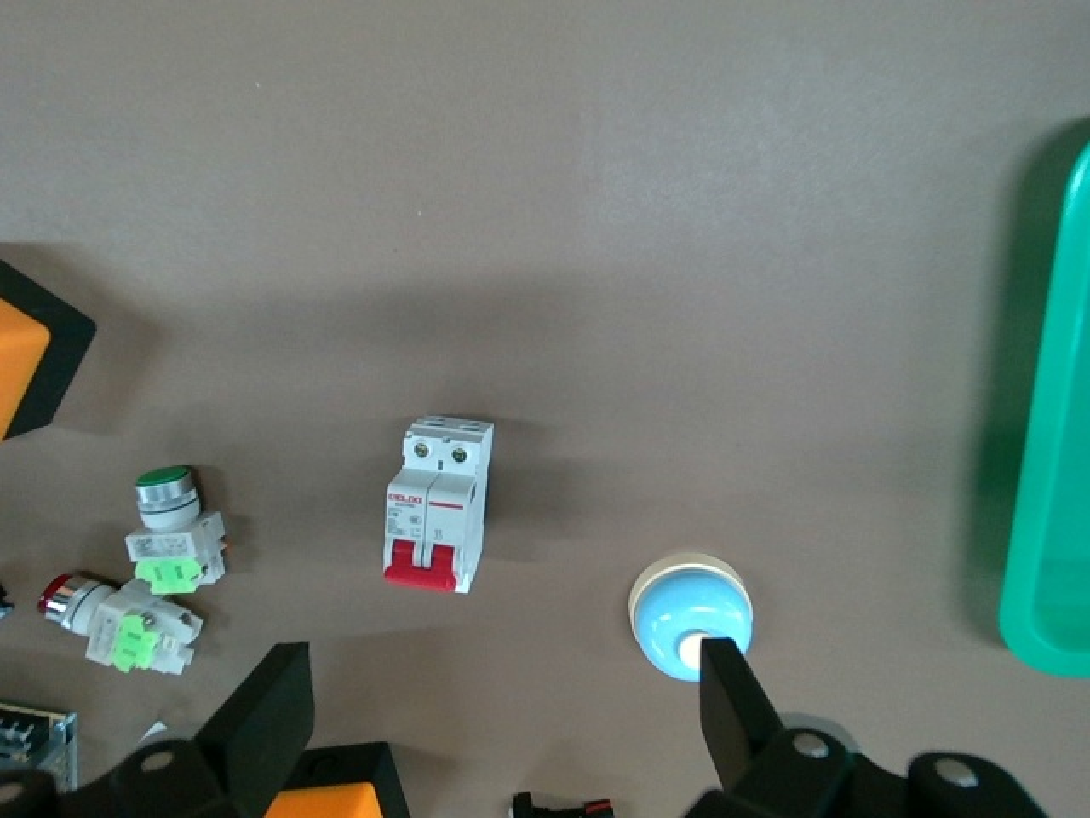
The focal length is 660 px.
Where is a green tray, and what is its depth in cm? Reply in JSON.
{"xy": [1046, 587], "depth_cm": 33.9}
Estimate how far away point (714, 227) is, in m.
0.31
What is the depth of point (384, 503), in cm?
35.8
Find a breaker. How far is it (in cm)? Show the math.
Position in the image: (436, 495)
Edges: (428, 588), (444, 418)
Span in the image = √((444 - 428)² + (588 - 418)²) = 171 px
Actual span ≈ 8.0 cm
Depth = focal length · actual span / span in the image = 660 · 8.0 / 171 = 30.9 cm
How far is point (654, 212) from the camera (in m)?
0.31
